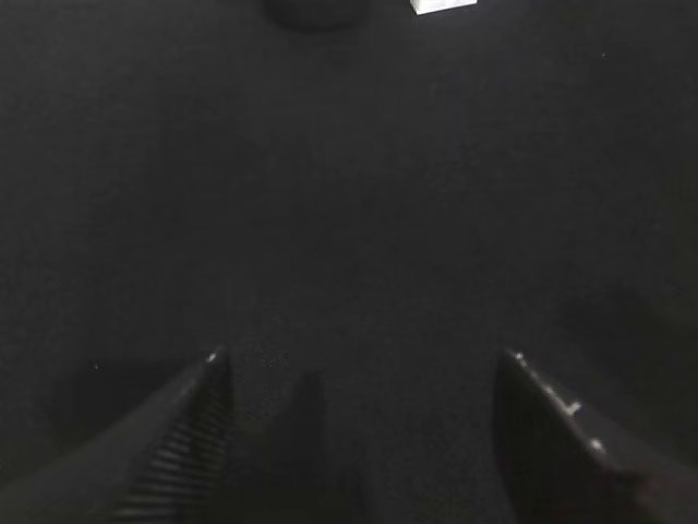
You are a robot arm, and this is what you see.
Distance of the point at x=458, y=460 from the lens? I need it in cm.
about 25.7 cm
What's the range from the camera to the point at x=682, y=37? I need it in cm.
about 43.0 cm
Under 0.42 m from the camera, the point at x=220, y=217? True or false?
true
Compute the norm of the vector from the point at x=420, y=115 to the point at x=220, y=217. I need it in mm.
about 157 mm
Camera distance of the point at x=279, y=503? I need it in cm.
about 24.6 cm
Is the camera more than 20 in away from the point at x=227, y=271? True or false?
false
